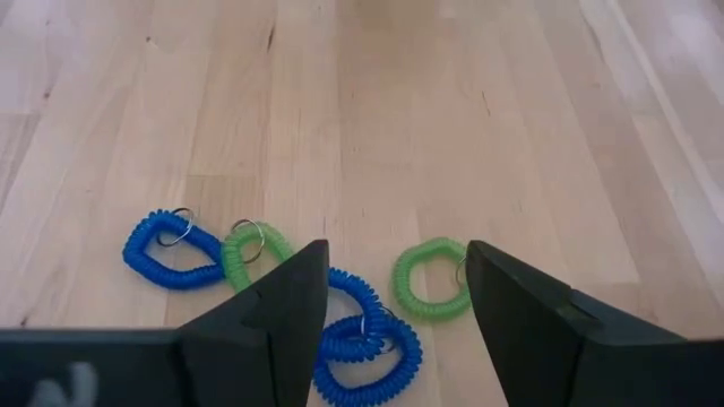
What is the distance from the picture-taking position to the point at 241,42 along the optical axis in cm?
27.9

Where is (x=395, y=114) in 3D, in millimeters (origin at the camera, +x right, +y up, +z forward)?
(25, 66, 267)

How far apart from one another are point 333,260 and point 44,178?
17.5 cm

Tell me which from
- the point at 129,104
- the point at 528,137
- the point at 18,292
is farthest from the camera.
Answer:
the point at 528,137

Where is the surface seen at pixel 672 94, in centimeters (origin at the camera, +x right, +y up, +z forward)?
(27.5, 9.8, 32.0)

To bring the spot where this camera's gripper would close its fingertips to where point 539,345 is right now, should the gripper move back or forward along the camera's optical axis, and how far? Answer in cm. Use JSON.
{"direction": "back", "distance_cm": 4.0}

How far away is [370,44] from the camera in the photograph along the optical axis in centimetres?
29.6

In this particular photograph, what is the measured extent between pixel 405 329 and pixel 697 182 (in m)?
0.26

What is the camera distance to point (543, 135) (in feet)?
0.91

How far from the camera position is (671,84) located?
12.83 inches

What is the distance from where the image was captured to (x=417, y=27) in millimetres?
314

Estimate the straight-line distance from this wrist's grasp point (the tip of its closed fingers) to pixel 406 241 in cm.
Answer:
11.7

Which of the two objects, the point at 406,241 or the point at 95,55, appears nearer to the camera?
the point at 406,241

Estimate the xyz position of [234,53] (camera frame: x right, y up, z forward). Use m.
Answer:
(-0.095, 0.114, 0.273)

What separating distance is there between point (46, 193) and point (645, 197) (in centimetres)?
39.3

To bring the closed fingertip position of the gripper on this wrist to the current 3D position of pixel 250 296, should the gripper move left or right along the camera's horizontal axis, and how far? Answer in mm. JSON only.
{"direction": "left", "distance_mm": 32}

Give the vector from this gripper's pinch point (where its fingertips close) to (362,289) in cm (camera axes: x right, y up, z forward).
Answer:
(-1.0, -2.6, 8.2)

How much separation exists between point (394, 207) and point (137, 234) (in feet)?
0.48

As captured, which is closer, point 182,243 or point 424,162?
point 182,243

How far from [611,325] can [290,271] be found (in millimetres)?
63

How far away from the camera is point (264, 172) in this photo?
23.3 cm

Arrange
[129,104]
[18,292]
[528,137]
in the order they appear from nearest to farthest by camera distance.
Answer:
[18,292], [129,104], [528,137]

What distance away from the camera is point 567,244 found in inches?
9.41

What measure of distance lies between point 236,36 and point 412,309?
239 millimetres

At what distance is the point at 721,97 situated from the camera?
0.33m

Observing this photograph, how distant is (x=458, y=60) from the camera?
30.2 centimetres

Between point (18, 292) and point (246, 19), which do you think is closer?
point (18, 292)
